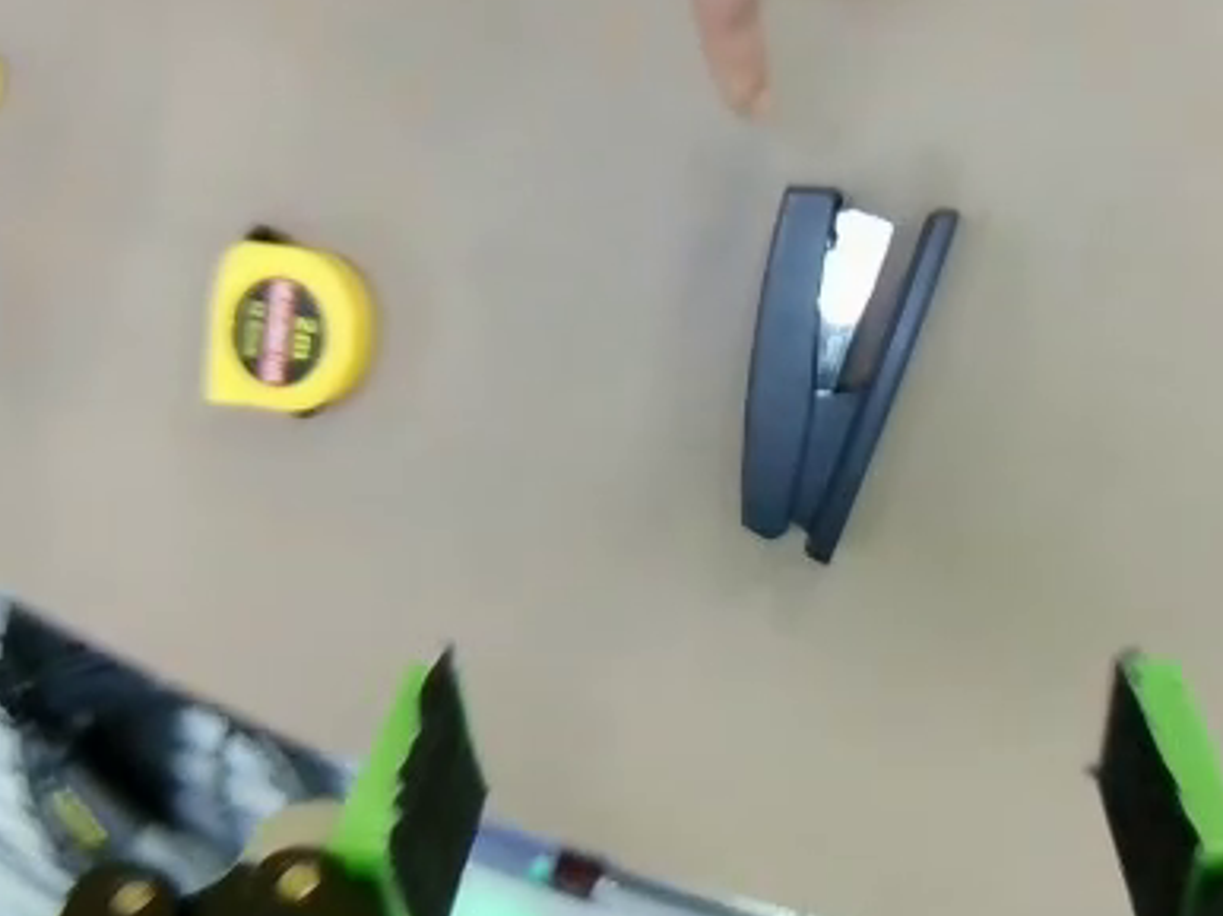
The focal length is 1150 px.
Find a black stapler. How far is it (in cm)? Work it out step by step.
Location: (815, 416)
Edges: (763, 533), (870, 214)
Apparent span = sqrt((870 - 763)^2 + (533 - 214)^2) = 336 px
Physical span ≈ 10.7 cm
Distance from the camera = focal length * physical span / apparent span = 1150 * 10.7 / 336 = 36.6 cm
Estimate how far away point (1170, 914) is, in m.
0.101
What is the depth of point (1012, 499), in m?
0.388
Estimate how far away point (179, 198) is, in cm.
40.5
